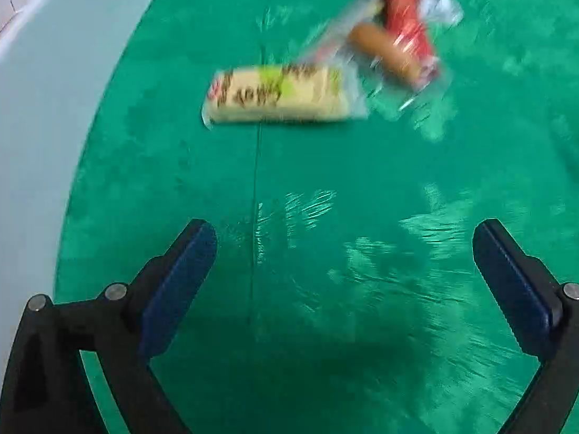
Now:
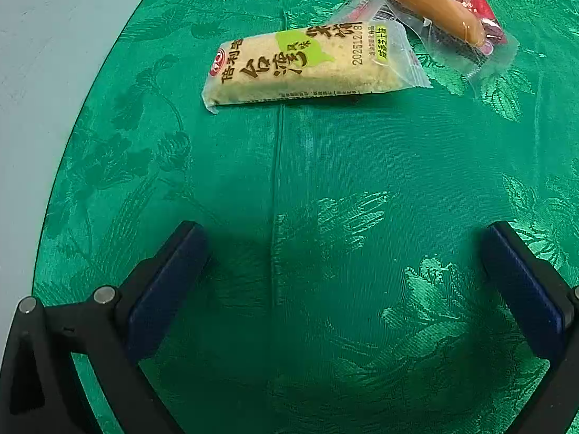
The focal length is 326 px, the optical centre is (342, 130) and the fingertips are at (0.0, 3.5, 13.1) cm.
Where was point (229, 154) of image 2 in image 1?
[222, 160]
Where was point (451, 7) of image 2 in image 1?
[394, 51]
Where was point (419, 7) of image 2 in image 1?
[369, 49]
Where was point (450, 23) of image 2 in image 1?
[392, 64]
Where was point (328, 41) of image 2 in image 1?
[297, 79]
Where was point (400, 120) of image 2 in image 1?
[347, 138]
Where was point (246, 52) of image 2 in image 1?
[236, 82]
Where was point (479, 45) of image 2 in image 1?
[415, 81]
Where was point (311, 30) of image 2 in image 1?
[285, 68]
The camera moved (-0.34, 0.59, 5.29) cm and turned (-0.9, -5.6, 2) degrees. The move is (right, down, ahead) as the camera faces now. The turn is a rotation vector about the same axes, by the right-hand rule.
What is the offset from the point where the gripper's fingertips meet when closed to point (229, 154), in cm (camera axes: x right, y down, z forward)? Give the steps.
In image 1: (222, 160)
Lens distortion: too large to triangulate
Depth by eye ≈ 13.3 cm
Right of the camera ≈ -4.8 cm
Down from the camera ≈ 1.0 cm
From the fingertips = (right, down, depth) - fingertips = (-4.8, 1.0, 13.3) - (0.0, 3.5, 13.1) = (-4.8, -2.5, 0.2) cm
Is that point where the fingertips would close? no
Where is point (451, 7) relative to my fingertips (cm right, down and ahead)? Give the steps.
In image 1: (394, 51)
Lens distortion: too large to triangulate
Depth by eye ≈ 15.4 cm
Right of the camera ≈ 5.7 cm
Down from the camera ≈ -6.4 cm
From the fingertips = (right, down, depth) - fingertips = (5.7, -6.4, 15.4) - (0.0, 3.5, 13.1) = (5.7, -9.9, 2.3) cm
Is that point where the fingertips would close? no
